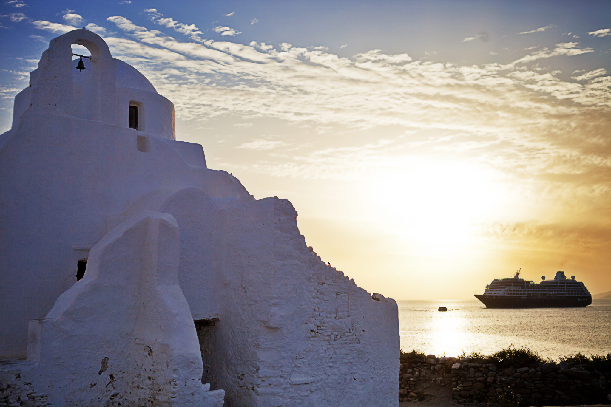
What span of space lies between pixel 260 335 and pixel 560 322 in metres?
69.6

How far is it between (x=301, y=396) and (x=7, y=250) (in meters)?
6.62

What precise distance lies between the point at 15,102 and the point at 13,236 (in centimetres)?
518

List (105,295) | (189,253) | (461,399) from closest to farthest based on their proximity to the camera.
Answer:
(105,295) → (189,253) → (461,399)

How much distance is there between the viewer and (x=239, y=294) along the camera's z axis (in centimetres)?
1054

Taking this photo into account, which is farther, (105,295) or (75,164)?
(75,164)

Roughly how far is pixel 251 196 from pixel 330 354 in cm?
397

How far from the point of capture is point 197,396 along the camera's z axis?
28.5ft

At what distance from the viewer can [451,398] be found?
56.4 ft

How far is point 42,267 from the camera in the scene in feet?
32.8

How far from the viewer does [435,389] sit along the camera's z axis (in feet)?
58.1

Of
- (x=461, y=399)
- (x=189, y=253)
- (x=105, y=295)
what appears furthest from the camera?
(x=461, y=399)

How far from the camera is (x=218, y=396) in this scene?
8.96m

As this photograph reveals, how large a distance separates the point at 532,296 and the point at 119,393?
80.4m

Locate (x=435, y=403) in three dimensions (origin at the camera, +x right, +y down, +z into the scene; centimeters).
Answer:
(452, 697, 1705)

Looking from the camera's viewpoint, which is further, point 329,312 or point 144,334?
point 329,312

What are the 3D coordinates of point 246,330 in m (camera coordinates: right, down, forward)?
(-1.23, 2.66, 10.24)

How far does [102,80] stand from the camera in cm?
1185

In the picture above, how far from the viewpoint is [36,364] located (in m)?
7.95

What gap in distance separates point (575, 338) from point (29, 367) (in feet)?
177

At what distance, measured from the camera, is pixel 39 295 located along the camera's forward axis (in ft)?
32.4

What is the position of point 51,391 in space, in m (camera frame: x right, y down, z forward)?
(-4.19, 3.10, 8.06)

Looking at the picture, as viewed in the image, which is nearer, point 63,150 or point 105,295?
point 105,295
